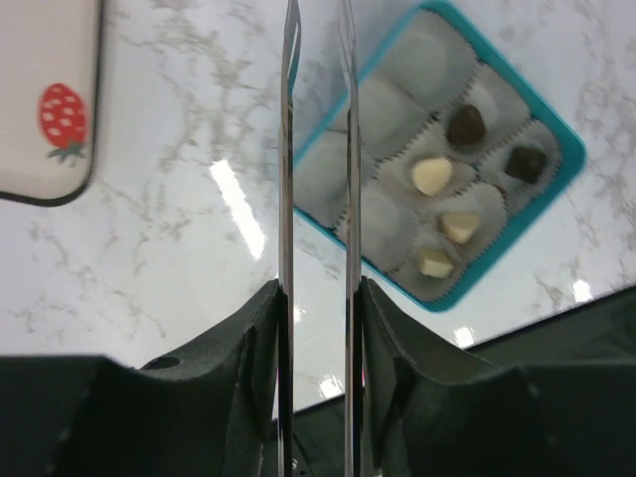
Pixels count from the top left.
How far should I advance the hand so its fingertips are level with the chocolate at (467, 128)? 200 millimetres
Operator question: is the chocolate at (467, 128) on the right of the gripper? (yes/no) Yes
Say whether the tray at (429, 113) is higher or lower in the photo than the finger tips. Higher
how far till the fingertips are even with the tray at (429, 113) 199 millimetres
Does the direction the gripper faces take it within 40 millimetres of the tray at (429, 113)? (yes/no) No
